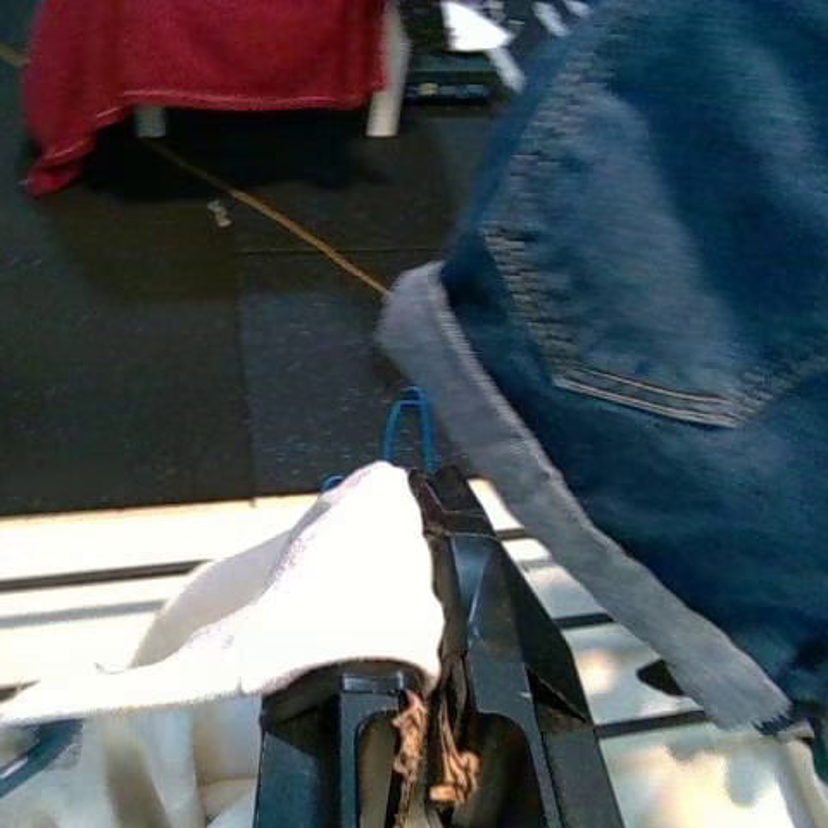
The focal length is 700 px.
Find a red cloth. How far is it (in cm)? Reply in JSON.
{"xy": [104, 56], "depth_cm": 104.3}
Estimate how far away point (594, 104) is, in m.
0.204
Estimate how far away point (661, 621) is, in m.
0.248
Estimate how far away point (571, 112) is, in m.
0.207
